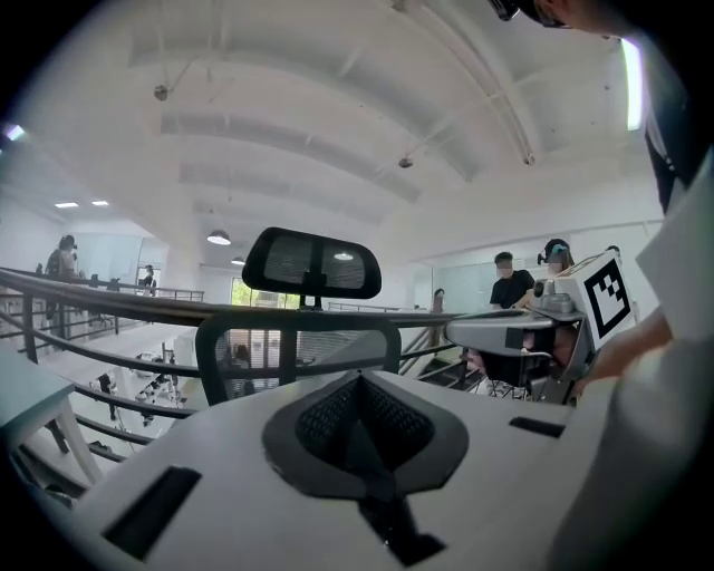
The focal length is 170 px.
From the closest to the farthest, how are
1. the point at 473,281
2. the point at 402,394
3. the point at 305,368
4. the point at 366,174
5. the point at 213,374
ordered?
the point at 402,394, the point at 213,374, the point at 305,368, the point at 366,174, the point at 473,281

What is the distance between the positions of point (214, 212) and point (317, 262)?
5471 mm

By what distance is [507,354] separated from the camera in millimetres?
112

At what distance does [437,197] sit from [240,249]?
21.378 ft

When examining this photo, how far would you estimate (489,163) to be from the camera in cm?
223.6

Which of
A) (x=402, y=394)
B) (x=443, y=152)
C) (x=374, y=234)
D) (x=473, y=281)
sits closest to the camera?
(x=402, y=394)

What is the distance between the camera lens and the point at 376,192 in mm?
3727

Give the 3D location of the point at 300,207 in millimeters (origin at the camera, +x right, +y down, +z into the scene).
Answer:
(-1514, -2111, 4161)

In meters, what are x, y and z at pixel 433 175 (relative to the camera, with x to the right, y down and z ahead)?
(1.592, -2.321, 2.976)

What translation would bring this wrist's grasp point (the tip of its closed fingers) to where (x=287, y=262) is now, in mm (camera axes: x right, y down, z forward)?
(-180, -112, 285)

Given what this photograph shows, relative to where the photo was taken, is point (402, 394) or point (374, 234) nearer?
point (402, 394)

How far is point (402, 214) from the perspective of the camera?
174.78 inches

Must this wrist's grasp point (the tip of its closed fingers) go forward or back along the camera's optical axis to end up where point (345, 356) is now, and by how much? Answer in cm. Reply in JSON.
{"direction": "forward", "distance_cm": 32.5}

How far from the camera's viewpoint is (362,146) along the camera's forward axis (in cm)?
251.0

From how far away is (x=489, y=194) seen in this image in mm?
2495

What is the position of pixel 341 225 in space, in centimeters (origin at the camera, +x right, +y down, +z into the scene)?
(-47.4, -189.7, 507.3)

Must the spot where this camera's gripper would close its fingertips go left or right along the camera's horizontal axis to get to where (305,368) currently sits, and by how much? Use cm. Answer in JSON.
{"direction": "left", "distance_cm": 13.8}

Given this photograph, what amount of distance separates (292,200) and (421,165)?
3.116m

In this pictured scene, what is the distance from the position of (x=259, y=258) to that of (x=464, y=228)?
12.333ft

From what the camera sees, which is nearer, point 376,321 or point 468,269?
point 376,321

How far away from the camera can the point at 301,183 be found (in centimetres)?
341.0

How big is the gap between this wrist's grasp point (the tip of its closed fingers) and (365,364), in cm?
38.2

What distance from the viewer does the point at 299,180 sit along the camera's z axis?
3.306 meters

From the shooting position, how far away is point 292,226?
16.271 ft

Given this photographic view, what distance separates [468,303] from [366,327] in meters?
5.135

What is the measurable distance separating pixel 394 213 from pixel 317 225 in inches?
93.00
